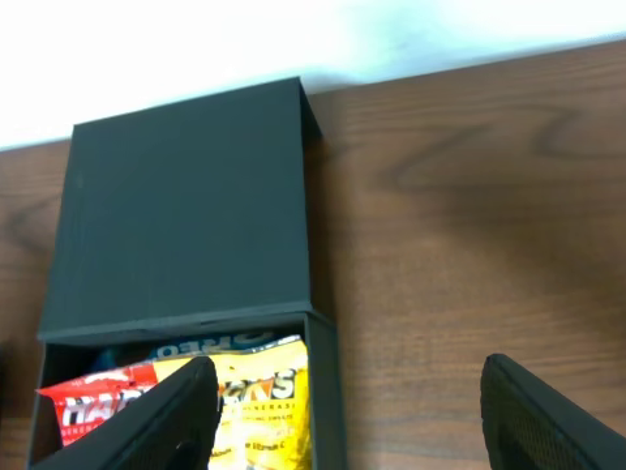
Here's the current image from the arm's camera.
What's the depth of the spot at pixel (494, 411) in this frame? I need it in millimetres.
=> 84 millimetres
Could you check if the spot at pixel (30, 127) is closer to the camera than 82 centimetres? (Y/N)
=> Y
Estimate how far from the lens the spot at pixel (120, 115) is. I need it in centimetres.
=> 36.5 centimetres
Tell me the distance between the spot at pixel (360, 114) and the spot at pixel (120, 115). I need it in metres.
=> 0.210 metres
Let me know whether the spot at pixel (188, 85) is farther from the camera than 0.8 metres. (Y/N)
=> N
